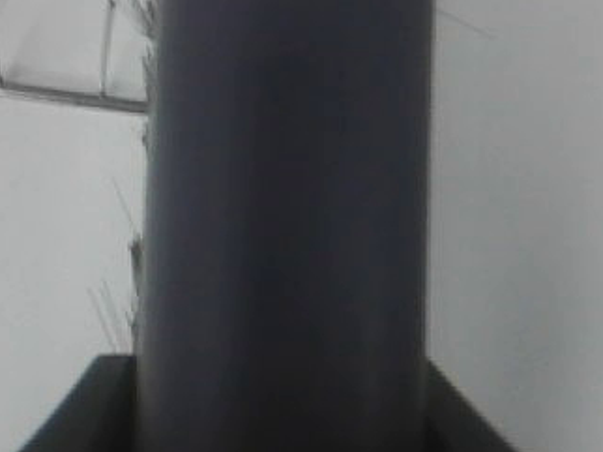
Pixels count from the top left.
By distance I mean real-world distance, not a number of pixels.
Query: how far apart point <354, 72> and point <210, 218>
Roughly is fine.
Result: 2 cm.
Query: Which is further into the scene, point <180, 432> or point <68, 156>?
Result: Point <68, 156>.
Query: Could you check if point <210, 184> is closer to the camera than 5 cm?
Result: No.
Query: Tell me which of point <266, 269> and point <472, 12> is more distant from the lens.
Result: Point <472, 12>.
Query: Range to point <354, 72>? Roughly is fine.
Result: 10 cm.
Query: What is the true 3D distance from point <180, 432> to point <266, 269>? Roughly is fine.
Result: 2 cm.
